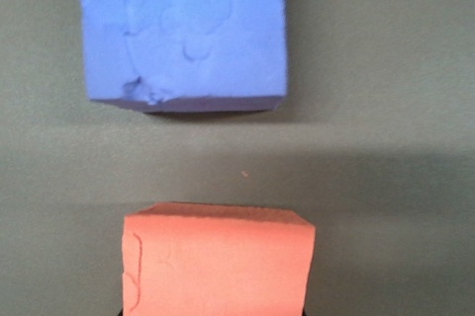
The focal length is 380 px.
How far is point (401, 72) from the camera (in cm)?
17.0
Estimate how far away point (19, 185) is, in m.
0.18
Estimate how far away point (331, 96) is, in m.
0.17
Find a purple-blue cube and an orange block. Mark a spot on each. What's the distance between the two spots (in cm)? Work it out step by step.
Purple-blue cube: at (183, 21), depth ≈ 11.3 cm
Orange block: at (218, 268), depth ≈ 11.7 cm
Gap in the image plane ≈ 7.5 cm
Depth gap = 11.7 - 11.3 = 0.4 cm
Distance = √(gap in the image plane² + depth gap²) = √(7.5² + 0.4²) = 7.5 cm
